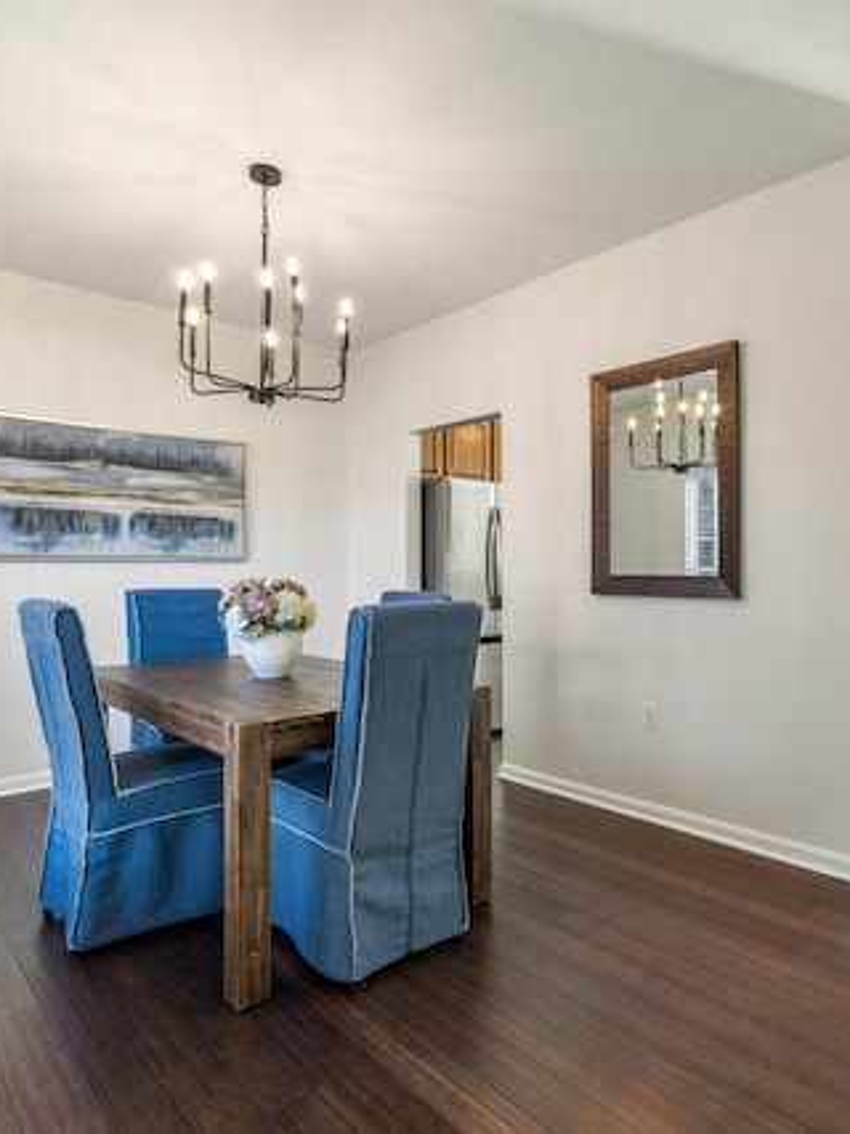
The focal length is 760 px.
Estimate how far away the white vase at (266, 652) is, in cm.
269.5
